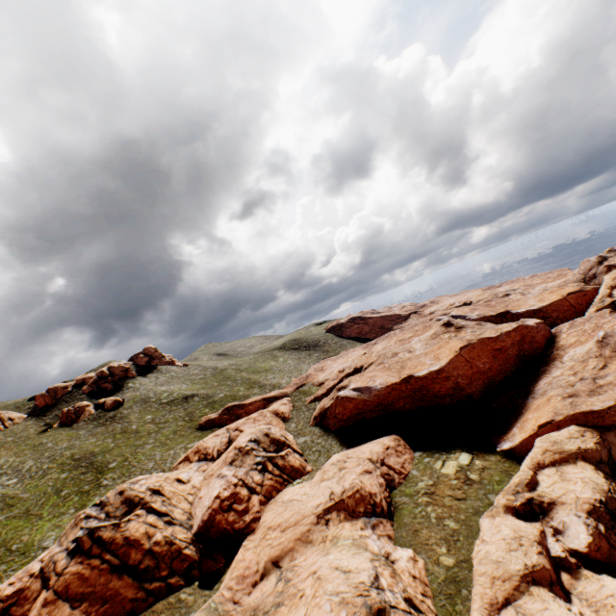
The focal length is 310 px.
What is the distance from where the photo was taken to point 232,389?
7019 centimetres

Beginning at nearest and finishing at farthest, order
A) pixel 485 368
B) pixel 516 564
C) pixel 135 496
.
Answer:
pixel 516 564
pixel 135 496
pixel 485 368

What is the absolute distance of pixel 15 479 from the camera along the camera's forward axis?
1887 inches

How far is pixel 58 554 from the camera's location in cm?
2772

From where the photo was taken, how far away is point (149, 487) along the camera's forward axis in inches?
1367

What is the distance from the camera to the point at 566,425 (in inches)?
1247

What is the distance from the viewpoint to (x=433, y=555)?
2617 cm

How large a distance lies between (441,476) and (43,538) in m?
46.4

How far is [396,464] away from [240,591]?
2014 centimetres

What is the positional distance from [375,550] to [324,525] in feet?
17.9

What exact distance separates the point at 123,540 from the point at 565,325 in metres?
66.8

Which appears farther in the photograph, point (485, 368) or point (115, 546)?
point (485, 368)

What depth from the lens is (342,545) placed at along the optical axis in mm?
25172

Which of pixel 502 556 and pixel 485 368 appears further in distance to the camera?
pixel 485 368

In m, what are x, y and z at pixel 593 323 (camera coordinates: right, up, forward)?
(42.30, -2.35, 45.66)

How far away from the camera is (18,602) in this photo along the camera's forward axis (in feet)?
83.3

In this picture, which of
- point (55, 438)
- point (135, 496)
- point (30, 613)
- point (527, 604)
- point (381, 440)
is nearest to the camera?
point (527, 604)

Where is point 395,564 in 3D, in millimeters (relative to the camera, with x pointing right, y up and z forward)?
(7079, -20846, 25031)

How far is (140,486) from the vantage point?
3438 centimetres

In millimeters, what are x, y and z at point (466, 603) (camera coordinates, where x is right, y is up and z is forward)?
(11550, -21591, 22469)

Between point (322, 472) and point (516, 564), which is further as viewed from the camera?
point (322, 472)

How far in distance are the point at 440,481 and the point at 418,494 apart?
3.16 m

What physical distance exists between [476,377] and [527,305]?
97.4ft
